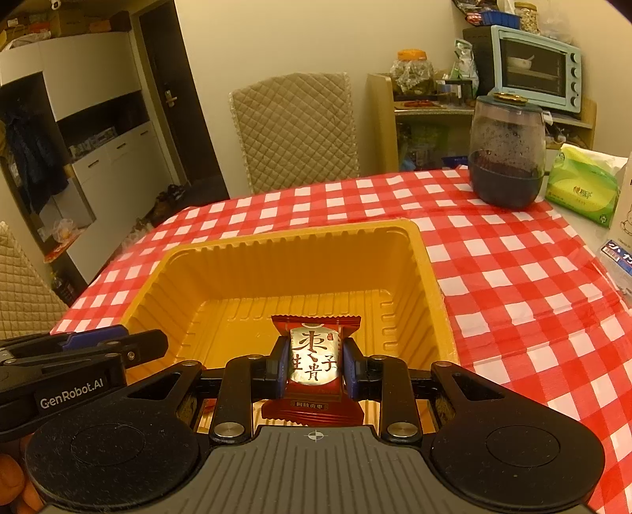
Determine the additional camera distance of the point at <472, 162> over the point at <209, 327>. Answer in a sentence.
My estimate is 8.0 cm.

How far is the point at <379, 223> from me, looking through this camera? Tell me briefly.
27.5 cm, roughly.

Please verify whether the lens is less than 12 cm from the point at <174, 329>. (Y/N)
N

